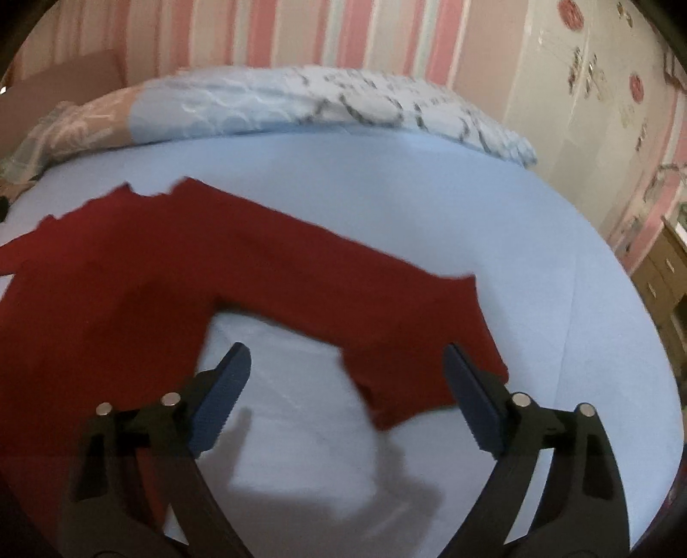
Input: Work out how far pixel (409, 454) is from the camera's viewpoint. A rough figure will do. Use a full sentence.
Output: The distance between the camera and pixel (409, 454) comes out to 15cm.
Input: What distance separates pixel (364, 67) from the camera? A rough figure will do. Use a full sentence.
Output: Relative to the camera, pixel (364, 67) sits at a depth of 117cm.
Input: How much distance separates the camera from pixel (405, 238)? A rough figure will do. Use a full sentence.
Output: From the lens, pixel (405, 238) is about 31cm away.
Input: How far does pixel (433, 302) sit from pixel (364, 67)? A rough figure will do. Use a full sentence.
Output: The distance of pixel (364, 67) from pixel (433, 302) is about 154cm.
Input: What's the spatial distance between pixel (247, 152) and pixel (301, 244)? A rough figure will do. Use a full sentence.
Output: The direct distance between pixel (247, 152) and pixel (301, 244) works out to 32cm.
